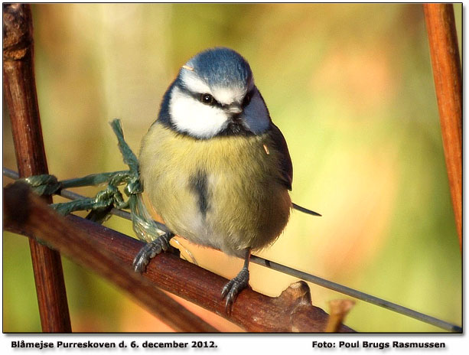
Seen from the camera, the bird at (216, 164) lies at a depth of 10.8 in.
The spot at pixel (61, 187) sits 10.3 in from the camera.
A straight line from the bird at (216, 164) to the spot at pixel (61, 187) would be 2.0 in long.
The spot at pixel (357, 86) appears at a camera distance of 13.9 in.
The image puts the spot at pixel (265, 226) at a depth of 11.4 in.
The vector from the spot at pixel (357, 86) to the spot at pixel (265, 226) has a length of 3.8 in.
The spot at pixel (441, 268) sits 12.9 in from the camera.
